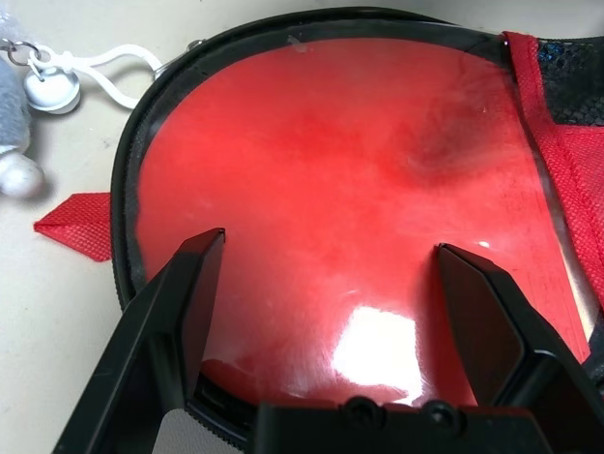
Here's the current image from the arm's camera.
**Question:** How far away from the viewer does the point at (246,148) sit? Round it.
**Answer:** About 14 cm

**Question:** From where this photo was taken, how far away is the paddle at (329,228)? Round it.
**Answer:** About 13 cm

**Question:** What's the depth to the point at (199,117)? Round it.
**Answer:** About 15 cm

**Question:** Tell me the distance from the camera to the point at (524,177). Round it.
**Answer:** About 14 cm

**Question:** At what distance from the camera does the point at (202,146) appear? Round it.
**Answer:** About 14 cm

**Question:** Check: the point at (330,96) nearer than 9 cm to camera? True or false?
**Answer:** False

